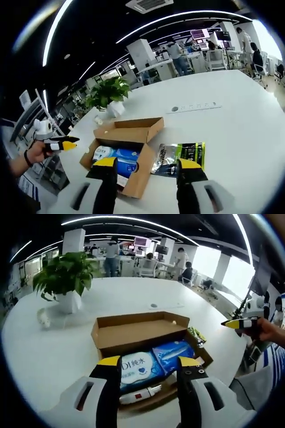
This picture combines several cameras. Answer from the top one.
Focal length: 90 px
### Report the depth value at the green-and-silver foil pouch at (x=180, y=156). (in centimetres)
Its depth is about 26.0 centimetres.

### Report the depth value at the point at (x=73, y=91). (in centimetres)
Its depth is about 472.9 centimetres.

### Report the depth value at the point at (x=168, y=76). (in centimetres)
Its depth is about 289.9 centimetres.

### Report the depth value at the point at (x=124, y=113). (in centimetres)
Its depth is about 71.0 centimetres.

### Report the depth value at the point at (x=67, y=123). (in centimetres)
Its depth is about 180.4 centimetres.

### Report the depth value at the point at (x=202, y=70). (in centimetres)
Its depth is about 235.6 centimetres.

